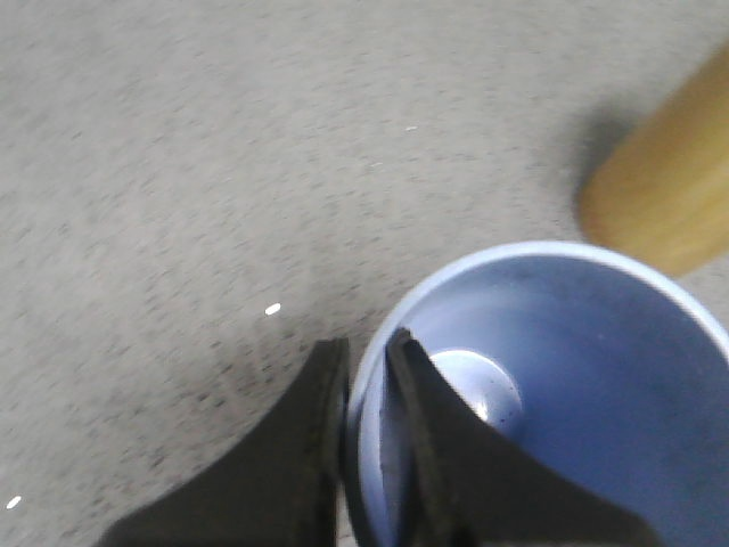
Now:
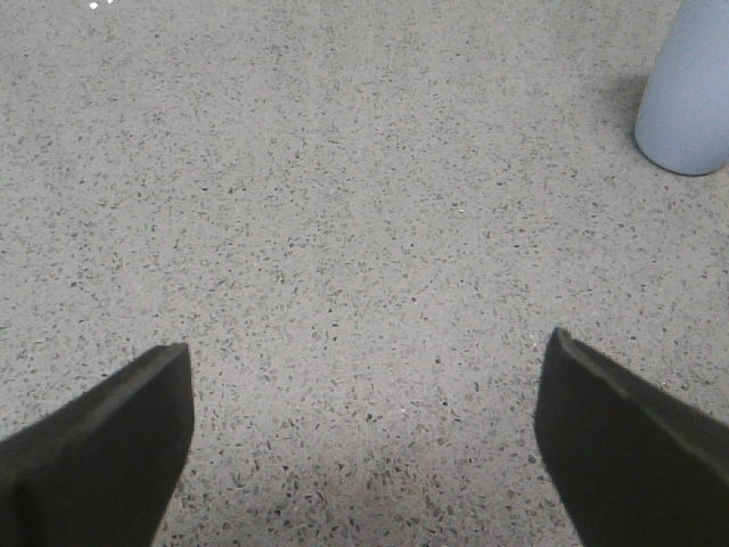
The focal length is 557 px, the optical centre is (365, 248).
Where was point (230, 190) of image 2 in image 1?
out of view
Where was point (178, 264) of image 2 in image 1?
out of view
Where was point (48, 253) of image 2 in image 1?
out of view
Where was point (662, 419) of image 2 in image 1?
on the gripper
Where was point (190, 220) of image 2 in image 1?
out of view
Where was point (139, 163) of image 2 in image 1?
out of view
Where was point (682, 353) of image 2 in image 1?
out of view
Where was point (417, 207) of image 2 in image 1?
out of view
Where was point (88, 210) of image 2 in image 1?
out of view
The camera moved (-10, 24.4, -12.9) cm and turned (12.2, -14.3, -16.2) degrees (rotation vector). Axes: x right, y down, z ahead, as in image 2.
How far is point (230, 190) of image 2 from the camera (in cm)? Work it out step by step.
Match in image 1: out of view, so can't triangulate
Estimated depth ≈ 30.6 cm
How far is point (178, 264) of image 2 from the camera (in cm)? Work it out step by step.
Match in image 1: out of view, so can't triangulate
Estimated depth ≈ 27.6 cm
